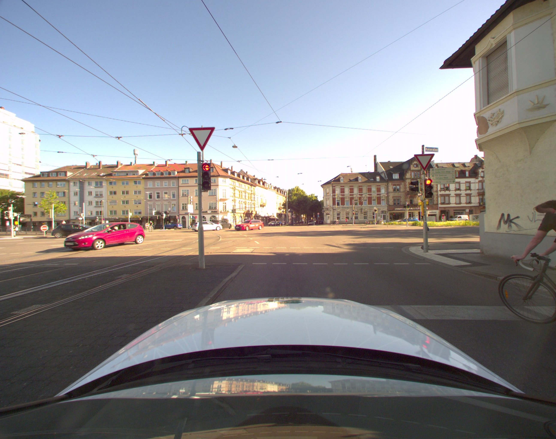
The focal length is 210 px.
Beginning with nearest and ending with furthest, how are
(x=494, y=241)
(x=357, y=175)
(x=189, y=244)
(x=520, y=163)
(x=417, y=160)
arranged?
(x=520, y=163) → (x=494, y=241) → (x=417, y=160) → (x=189, y=244) → (x=357, y=175)

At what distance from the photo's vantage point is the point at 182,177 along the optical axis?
5838cm

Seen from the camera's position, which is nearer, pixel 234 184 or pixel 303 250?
pixel 303 250

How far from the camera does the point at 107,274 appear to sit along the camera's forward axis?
5663mm

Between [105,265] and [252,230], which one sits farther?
[252,230]

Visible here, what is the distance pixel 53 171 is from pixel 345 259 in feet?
301

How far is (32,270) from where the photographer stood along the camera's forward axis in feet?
20.7

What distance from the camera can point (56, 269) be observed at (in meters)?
6.64

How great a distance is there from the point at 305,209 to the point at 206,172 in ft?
210

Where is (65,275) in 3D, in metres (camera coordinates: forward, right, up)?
(5.69, -5.92, -1.54)

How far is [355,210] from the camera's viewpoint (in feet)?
188

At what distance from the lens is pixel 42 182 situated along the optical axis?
5898 cm

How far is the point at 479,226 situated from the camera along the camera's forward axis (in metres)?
7.74

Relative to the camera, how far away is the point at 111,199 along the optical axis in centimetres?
5850

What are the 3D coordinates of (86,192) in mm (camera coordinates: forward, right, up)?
(58610, -54971, 7247)

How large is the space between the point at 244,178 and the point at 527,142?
229 ft

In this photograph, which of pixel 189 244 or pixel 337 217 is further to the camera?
pixel 337 217

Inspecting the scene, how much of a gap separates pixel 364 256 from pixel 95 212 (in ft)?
250

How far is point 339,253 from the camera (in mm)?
8959

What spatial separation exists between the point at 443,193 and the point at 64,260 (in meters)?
72.3

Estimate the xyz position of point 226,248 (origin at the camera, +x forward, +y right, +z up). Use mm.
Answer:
(10596, -2828, -1529)

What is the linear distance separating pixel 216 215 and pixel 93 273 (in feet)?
176

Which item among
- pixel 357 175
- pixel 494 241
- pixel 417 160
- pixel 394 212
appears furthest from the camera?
pixel 357 175
